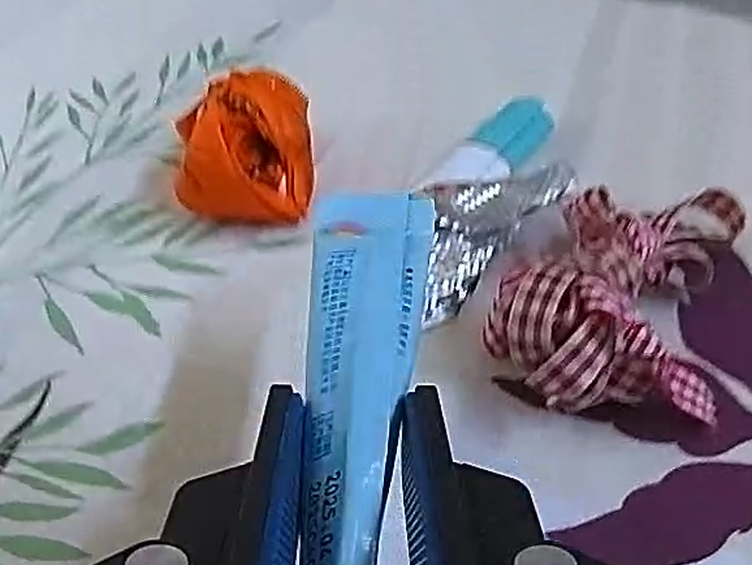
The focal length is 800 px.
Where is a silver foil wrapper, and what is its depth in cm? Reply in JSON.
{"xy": [478, 228], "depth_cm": 21.3}
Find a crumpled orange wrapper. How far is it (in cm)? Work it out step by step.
Location: (246, 150)
Opposite edges: (244, 69), (244, 227)
Apparent span = 227 − 69 = 158 px
True span ≈ 4.7 cm
Depth = focal length × true span / apparent span = 800 × 4.7 / 158 = 23.8 cm
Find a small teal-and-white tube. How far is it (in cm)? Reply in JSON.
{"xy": [500, 146], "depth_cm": 25.0}
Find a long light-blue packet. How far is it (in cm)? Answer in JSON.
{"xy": [361, 313], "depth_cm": 13.2}
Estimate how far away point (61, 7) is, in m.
0.392
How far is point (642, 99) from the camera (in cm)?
28.7
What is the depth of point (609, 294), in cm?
16.9
